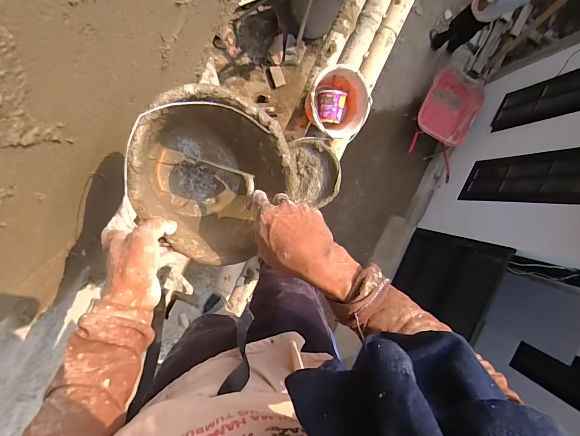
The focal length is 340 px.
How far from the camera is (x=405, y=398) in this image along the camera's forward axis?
0.581ft

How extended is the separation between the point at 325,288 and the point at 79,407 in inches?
10.83

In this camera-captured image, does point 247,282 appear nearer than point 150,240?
No

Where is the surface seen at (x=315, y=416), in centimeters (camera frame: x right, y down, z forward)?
(1.7, 13.2, 22.4)

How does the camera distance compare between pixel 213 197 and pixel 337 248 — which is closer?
pixel 337 248

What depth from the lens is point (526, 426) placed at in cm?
17.0

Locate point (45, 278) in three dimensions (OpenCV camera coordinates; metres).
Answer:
(-0.400, 0.099, 0.553)

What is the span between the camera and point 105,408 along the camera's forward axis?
13.70 inches

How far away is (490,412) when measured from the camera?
179mm

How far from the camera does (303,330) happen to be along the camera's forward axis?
55.6cm

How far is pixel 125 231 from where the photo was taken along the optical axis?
0.41m

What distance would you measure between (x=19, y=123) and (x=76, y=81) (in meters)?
0.10

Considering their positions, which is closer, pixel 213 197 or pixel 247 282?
pixel 213 197

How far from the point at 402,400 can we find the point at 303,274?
231 millimetres

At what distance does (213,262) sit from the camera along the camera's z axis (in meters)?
0.51

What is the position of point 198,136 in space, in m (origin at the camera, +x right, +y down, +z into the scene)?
(-0.168, -0.149, 0.625)

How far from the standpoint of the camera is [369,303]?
14.79 inches

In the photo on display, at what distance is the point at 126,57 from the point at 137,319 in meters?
0.38

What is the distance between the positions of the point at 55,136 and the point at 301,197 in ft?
3.04

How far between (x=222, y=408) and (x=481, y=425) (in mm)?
245

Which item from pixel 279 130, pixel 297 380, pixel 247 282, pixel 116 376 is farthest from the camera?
pixel 247 282

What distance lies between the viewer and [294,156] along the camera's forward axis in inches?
49.00

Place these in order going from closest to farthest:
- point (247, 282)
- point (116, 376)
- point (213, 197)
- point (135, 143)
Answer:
1. point (116, 376)
2. point (135, 143)
3. point (213, 197)
4. point (247, 282)
